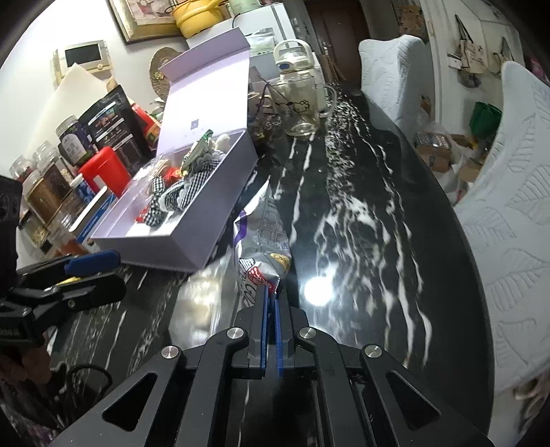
**Find the depth of the spot at pixel (203, 118).**
roughly 33.8cm

**Along the viewing direction, how far away is the spot at pixel (171, 290)?**
roughly 20.8cm

**Distance of the spot at pixel (203, 118) relative to the spot at pixel (171, 290)?**
roughly 30.7cm

**When you look at this picture and think about how far things are from the camera, which would you say is nearer, the spot at pixel (142, 384) or the spot at pixel (179, 257)?**
the spot at pixel (142, 384)

